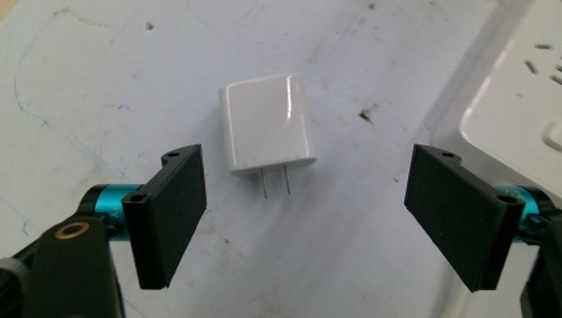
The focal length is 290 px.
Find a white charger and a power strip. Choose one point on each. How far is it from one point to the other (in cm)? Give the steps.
White charger: at (265, 123), depth: about 15.3 cm
Power strip: at (499, 126), depth: about 14.2 cm
Offset across the image: about 11.7 cm
Depth offset = 15.3 - 14.2 = 1.1 cm
Distance = sqrt(offset across the image^2 + depth offset^2) = sqrt(11.7^2 + 1.1^2) = 11.8 cm
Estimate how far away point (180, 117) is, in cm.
18.3
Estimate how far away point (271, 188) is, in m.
0.17
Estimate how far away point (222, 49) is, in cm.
19.0
